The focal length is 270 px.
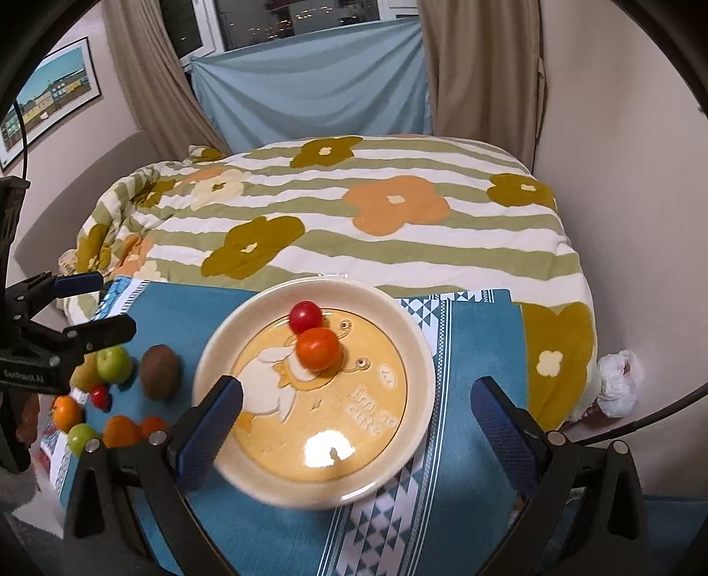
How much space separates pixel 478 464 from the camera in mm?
164

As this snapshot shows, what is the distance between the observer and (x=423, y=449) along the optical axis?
7.22 inches

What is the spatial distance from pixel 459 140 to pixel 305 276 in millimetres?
886

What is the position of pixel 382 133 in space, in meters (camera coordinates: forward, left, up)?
(1.229, -0.147, 0.895)

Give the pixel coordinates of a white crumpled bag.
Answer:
(617, 383)

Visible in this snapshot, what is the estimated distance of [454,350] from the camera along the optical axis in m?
0.226

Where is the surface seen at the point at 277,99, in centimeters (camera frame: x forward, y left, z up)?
(111.5, 41.6, 109.6)

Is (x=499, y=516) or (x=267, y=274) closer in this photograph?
(x=499, y=516)

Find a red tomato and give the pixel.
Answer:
(305,316)

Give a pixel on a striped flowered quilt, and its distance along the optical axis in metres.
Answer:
[354,221], 0.662 metres

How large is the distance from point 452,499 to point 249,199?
3.135 feet

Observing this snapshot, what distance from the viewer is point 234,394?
0.097m

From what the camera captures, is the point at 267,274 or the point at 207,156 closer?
the point at 267,274

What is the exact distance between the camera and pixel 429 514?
150 mm

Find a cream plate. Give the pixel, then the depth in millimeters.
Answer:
(412, 350), 213 millimeters

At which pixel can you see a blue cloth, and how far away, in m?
(478, 336), 0.229 m

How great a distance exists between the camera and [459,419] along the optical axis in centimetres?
19.0

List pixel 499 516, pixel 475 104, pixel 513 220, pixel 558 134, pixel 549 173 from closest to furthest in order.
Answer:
pixel 499 516 < pixel 513 220 < pixel 558 134 < pixel 549 173 < pixel 475 104

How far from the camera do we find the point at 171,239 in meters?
0.793

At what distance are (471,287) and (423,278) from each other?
3.90 inches

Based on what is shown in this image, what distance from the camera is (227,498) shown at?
0.556 ft

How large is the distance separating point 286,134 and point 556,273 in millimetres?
1458

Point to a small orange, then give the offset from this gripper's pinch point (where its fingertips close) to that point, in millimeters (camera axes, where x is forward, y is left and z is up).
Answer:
(319, 348), offset (82, 29, 1)
